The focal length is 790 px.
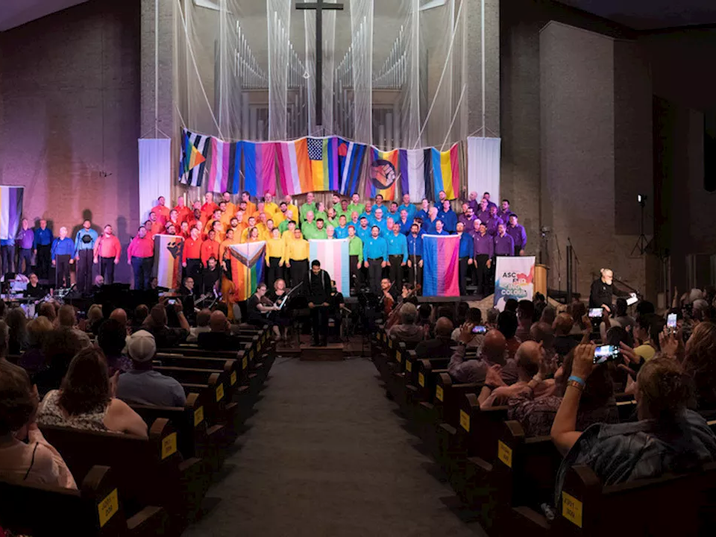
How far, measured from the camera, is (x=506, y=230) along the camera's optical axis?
51.5ft

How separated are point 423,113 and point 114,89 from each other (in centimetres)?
727

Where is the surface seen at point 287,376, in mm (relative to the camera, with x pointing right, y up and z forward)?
(-865, -1321, 9636)

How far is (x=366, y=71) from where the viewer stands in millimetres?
17618

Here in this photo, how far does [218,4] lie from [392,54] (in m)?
4.27

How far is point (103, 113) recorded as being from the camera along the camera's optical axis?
716 inches

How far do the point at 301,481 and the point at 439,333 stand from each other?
95.8 inches

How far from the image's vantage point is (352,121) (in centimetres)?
1793

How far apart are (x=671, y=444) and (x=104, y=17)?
60.2 feet

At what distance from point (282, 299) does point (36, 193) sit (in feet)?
28.6

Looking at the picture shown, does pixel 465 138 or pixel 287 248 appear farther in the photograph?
pixel 465 138

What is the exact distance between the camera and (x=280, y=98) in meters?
17.6

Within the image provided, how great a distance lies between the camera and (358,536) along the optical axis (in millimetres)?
4043

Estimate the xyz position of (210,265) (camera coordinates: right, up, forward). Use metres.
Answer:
(-2.68, 0.05, 14.21)

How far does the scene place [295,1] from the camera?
61.2 ft

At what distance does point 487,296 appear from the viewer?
590 inches

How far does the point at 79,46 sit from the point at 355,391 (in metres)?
13.4

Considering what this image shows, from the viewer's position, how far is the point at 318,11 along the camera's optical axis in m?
16.9

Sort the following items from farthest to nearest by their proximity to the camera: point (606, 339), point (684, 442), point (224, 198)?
point (224, 198), point (606, 339), point (684, 442)

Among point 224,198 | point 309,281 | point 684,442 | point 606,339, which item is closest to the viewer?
point 684,442

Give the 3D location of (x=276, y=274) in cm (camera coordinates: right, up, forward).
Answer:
(-152, -12, 1463)

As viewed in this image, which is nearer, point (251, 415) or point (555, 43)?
point (251, 415)

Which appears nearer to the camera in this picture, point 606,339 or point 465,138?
point 606,339
